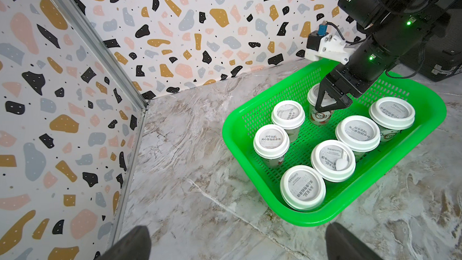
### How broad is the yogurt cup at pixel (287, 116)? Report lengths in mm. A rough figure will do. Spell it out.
Seventy-two millimetres.

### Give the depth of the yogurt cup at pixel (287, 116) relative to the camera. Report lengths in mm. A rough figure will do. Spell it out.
Three hundred ninety-nine millimetres.

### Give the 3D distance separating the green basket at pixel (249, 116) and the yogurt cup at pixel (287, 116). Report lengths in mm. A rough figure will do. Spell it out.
Eighty-six millimetres.

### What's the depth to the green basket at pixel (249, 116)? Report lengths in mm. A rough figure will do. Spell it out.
Four hundred twenty-six millimetres.

